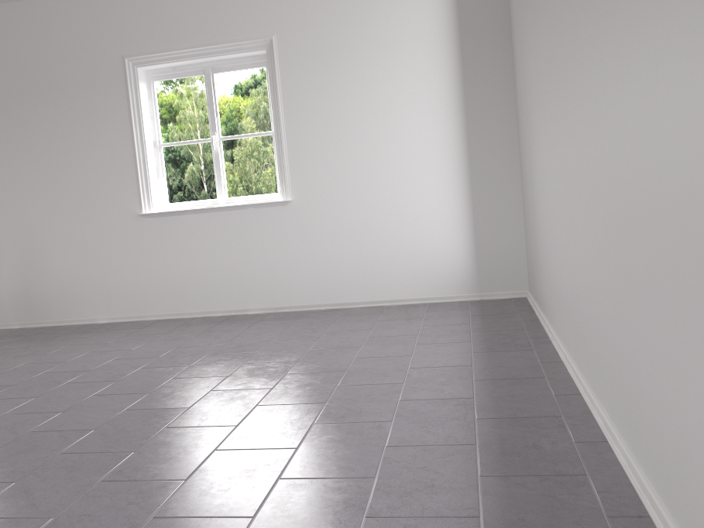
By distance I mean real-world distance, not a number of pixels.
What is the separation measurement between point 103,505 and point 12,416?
1314 millimetres

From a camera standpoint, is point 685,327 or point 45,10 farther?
point 45,10

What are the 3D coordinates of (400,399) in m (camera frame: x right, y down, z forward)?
(0.20, 0.56, 2.83)

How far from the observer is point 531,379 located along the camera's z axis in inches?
116

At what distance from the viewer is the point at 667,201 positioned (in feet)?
4.69

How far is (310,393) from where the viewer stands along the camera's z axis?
9.93 feet

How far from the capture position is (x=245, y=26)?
5.13m

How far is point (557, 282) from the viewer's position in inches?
132

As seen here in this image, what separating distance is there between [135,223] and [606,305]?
13.7 ft

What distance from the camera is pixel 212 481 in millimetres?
2154

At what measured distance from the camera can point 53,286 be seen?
563 cm

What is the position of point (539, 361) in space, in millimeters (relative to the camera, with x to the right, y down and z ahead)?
(876, 455, 3244)

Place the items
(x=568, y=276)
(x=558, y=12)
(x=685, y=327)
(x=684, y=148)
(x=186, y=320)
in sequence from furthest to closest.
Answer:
(x=186, y=320) → (x=568, y=276) → (x=558, y=12) → (x=685, y=327) → (x=684, y=148)

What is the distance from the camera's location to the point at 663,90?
140cm

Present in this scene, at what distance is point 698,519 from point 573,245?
4.84 ft

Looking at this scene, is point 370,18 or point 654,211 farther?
point 370,18

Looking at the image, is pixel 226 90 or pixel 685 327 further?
pixel 226 90

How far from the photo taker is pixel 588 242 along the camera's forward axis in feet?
7.82

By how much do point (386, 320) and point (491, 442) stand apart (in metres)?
2.35

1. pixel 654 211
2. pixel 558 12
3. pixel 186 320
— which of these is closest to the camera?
pixel 654 211

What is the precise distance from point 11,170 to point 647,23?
5.35 m

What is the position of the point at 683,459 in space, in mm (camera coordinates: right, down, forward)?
(694, 410, 1463)

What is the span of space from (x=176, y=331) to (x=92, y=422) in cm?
201
